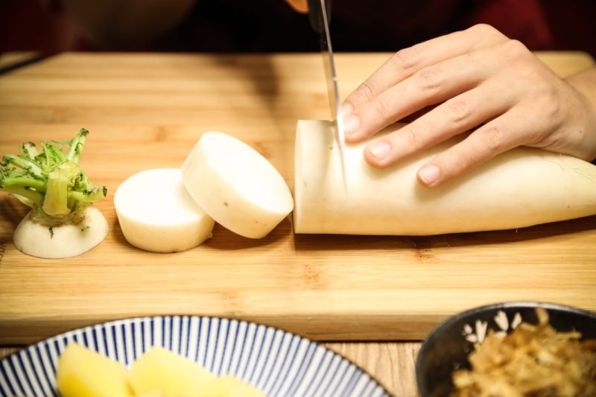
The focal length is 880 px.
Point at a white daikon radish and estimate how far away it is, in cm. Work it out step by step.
Location: (237, 185)
Opposite edges: (194, 148), (279, 223)
Size in the image = √((279 − 194)² + (223 − 148)²) = 113 px
Actual size ≈ 6.0 cm
Distance from the camera = focal length × actual size / size in the image = 880 × 6.0 / 113 = 46.7 cm
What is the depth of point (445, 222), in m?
0.476
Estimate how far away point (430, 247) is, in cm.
48.5
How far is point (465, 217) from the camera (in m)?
0.476
